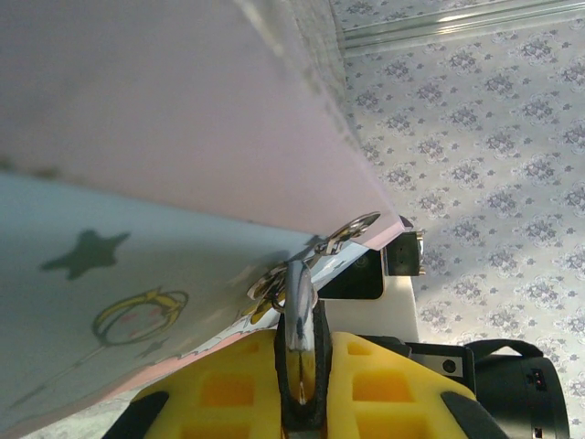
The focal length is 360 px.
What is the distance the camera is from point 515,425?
20.3 cm

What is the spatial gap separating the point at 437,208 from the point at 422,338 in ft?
0.871

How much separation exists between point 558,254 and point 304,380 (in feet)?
2.468

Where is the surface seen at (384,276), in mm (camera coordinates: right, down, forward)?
(49, 32, 203)

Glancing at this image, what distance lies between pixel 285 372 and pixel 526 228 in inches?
29.11

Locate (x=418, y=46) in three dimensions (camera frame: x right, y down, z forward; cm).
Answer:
(25.4, -36.4, 74.4)

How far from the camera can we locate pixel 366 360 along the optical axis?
74 mm

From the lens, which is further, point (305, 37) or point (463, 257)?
point (463, 257)

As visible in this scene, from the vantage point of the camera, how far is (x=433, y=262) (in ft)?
2.383

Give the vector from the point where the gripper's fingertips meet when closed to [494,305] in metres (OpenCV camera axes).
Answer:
(0.376, 0.129, 0.586)

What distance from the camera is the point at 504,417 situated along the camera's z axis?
8.11 inches

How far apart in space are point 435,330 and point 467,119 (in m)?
0.428

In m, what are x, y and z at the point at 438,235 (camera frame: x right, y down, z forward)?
(0.287, 0.031, 0.726)

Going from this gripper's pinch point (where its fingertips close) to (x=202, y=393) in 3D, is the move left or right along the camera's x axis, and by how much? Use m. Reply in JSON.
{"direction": "left", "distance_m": 0.018}

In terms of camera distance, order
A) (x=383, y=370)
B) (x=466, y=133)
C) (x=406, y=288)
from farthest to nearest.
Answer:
(x=466, y=133) > (x=406, y=288) > (x=383, y=370)

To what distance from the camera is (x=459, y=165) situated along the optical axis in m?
0.717

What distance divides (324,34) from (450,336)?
60.0cm

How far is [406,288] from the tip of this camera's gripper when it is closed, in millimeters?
128

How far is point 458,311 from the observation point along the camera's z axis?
0.703 metres

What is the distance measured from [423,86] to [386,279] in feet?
2.158

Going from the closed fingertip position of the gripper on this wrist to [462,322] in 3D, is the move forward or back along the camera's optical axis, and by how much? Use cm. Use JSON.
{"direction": "forward", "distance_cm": 60.6}

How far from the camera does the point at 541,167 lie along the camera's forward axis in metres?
0.664

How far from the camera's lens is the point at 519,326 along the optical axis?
0.659 metres

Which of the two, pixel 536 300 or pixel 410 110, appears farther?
pixel 410 110

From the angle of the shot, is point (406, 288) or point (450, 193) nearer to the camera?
point (406, 288)

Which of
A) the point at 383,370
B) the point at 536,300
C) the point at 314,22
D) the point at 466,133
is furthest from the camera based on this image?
the point at 466,133

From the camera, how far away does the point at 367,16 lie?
2.345 ft
